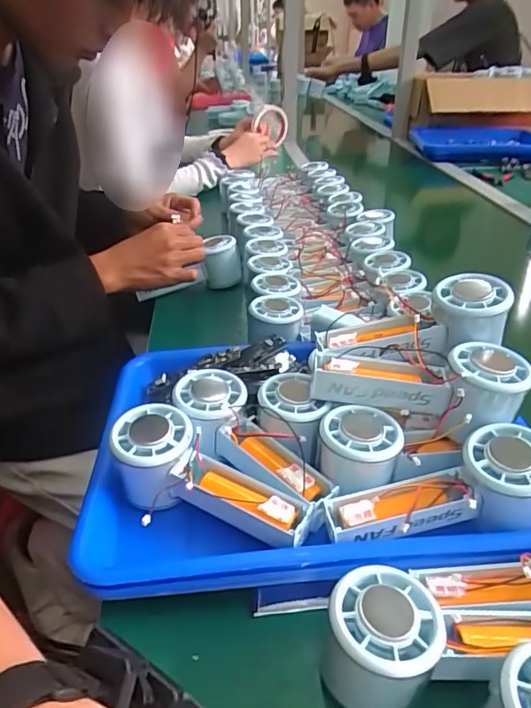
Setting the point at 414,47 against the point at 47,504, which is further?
the point at 414,47

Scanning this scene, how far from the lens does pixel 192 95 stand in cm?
252.5

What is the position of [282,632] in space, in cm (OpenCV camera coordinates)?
(1.0, 17.3, 32.4)

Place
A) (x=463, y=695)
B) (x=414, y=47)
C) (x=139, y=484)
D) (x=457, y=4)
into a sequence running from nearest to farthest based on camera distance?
(x=463, y=695) → (x=139, y=484) → (x=414, y=47) → (x=457, y=4)

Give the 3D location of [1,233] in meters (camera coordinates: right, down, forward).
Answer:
(-0.300, -0.137, 0.595)

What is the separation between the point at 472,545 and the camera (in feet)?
1.066

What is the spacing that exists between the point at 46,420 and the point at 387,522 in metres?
0.453

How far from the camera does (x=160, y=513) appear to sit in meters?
0.385

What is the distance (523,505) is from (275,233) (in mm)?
526

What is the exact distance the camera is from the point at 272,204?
35.99 inches

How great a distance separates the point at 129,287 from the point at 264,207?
317 mm

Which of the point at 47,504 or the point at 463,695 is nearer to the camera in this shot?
the point at 463,695

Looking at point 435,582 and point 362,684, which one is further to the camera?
point 435,582

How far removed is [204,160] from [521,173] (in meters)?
0.706

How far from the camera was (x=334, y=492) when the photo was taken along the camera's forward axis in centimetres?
35.5

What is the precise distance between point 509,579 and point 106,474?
0.907 feet

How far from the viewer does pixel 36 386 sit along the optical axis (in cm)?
62.7

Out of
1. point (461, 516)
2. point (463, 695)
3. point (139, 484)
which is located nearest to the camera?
point (463, 695)

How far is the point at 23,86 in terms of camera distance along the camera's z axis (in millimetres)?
692

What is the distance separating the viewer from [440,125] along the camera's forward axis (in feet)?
4.790

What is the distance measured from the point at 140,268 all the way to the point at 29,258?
0.128m

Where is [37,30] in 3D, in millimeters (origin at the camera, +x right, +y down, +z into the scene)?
(-268, -380, 615)

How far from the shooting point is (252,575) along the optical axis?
1.052 feet
